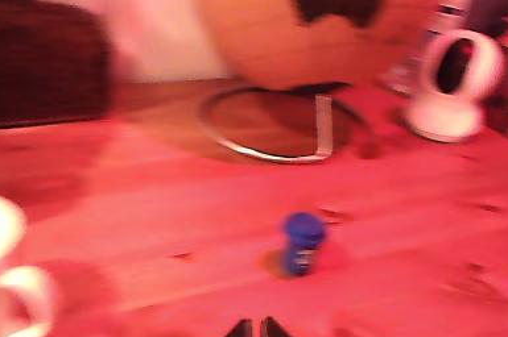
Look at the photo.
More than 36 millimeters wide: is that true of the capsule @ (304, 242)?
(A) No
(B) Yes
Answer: A
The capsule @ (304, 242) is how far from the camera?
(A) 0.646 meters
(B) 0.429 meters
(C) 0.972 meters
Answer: B
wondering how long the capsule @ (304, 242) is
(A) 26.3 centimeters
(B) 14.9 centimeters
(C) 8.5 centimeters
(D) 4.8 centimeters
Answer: D
